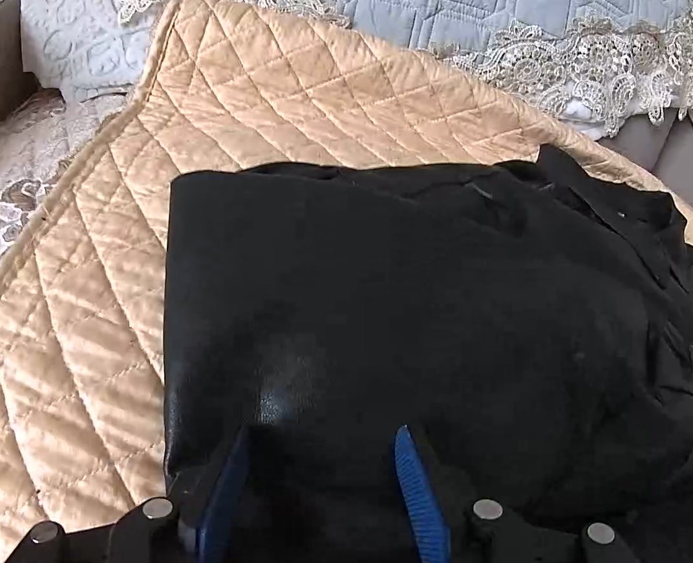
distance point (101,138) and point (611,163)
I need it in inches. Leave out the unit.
16.4
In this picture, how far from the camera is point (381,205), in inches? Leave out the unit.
7.2
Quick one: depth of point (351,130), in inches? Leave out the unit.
10.5
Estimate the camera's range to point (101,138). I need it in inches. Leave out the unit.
8.0
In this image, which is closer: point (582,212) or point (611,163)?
point (582,212)
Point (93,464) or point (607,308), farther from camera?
point (607,308)
